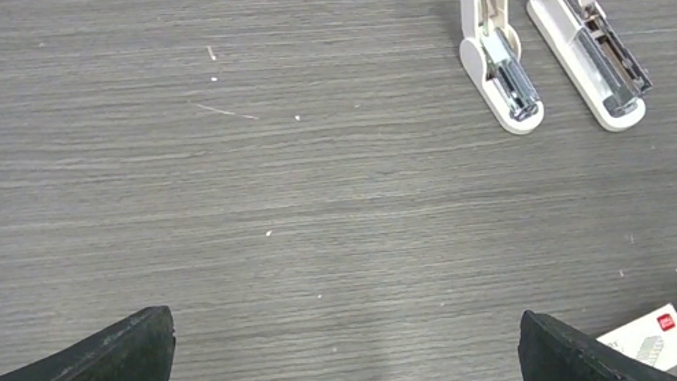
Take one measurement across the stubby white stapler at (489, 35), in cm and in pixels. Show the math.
Actual size: about 3.2 cm
Endpoints: (461, 42), (514, 30)
Size in pixels = sqrt((514 - 461)^2 + (42 - 30)^2) = 54 px
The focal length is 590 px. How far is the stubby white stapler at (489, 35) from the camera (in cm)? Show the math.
Distance from the camera = focal length * actual size / size in pixels = 590 * 3.2 / 54 = 35.0 cm
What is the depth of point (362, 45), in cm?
36.5
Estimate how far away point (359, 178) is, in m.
0.34
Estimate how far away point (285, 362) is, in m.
0.32
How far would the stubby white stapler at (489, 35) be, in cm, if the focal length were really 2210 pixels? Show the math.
Distance from the camera = focal length * actual size / size in pixels = 2210 * 3.2 / 54 = 131.0 cm
